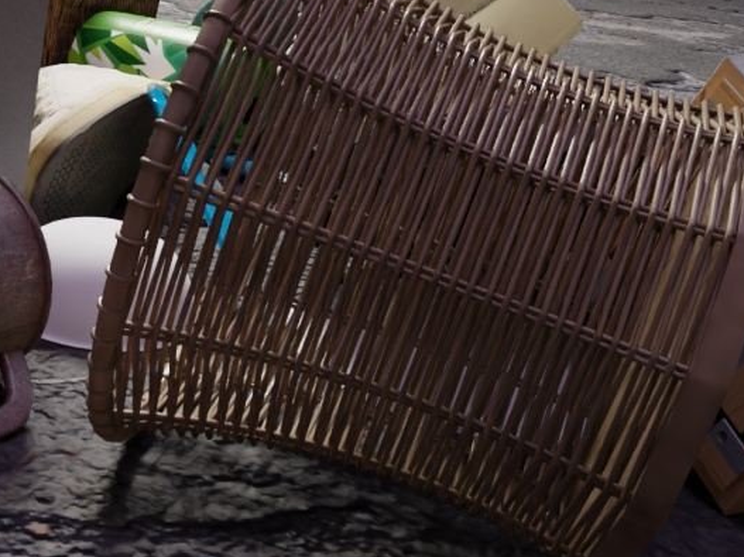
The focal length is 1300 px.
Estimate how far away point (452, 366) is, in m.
0.68
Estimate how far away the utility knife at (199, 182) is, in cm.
71.4
